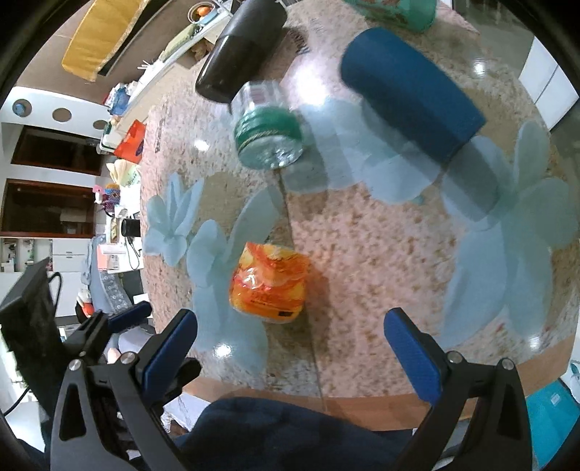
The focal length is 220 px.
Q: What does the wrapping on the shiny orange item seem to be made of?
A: Glossy plastic film
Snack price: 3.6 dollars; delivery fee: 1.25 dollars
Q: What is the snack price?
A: 3.6 dollars
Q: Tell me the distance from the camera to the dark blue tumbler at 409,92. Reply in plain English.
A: It's about 11.4 centimeters away.
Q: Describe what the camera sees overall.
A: A wide, fisheye view looks down on a speckled table decorated with pale blue flower shapes. A shiny orange item sits in front of a black and blue gripper, with a dark blue tumbler, a black cylinder and a clear container with a green end farther away. A cluttered room with shelves and cabinets shows along the left side.
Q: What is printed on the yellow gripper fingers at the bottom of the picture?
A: The gripper fingers are black and blue, not yellow.
